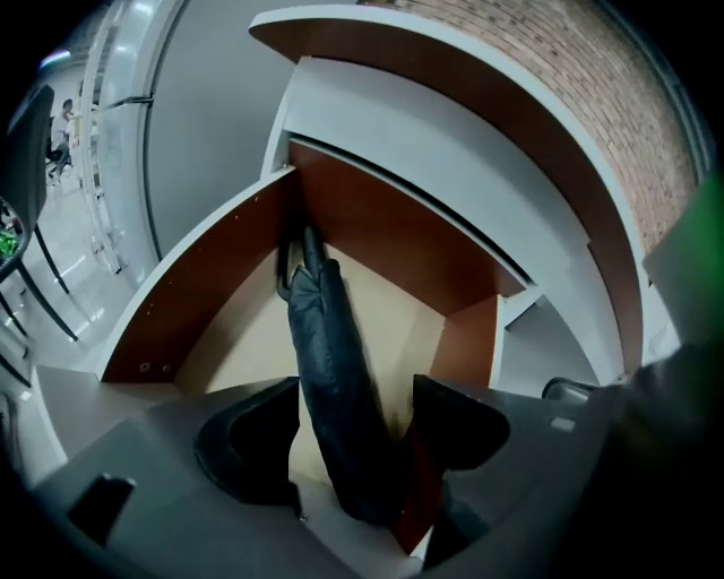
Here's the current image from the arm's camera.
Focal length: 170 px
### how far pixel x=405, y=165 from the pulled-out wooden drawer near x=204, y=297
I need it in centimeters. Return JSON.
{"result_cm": 23.0}

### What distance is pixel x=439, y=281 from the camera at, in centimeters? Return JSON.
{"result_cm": 20.2}

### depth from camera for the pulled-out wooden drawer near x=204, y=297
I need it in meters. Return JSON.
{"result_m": 0.143}

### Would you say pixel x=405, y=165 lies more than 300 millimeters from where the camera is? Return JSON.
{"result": false}

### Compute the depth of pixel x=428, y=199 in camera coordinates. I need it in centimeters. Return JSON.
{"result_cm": 13.7}

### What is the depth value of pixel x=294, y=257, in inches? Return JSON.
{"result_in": 8.9}

